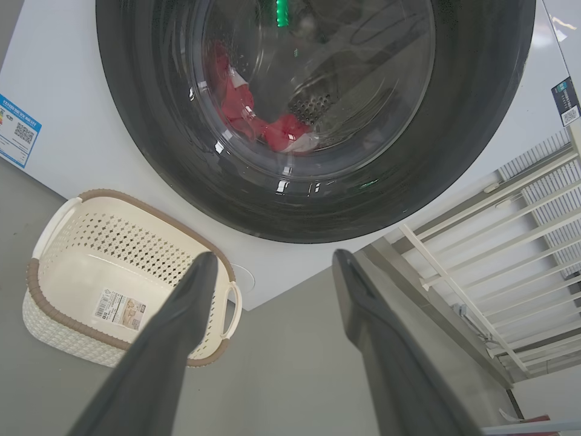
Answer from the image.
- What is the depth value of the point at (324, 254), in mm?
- Roughly 582 millimeters
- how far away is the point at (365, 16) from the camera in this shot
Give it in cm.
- Roughly 39.4 centimeters
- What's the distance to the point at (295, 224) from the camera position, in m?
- Roughly 0.479 meters
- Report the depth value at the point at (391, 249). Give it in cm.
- Roughly 196.5 centimeters
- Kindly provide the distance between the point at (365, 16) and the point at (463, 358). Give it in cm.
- Roughly 235.7 centimeters
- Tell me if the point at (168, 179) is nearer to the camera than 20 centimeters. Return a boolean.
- False
